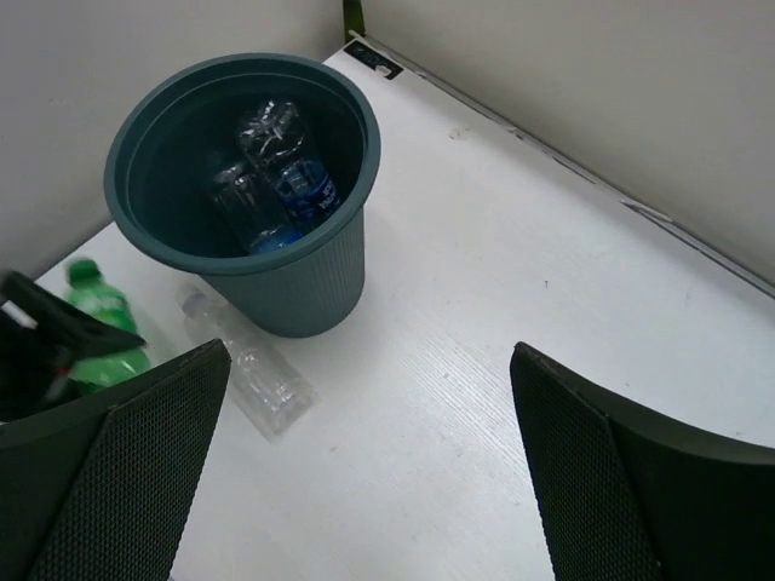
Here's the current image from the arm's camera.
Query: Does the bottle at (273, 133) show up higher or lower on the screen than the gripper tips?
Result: higher
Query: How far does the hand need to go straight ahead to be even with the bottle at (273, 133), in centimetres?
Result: roughly 32.1 centimetres
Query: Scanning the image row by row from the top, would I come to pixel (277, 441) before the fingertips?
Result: no
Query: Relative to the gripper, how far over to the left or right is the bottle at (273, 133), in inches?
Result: left by 4.1 inches
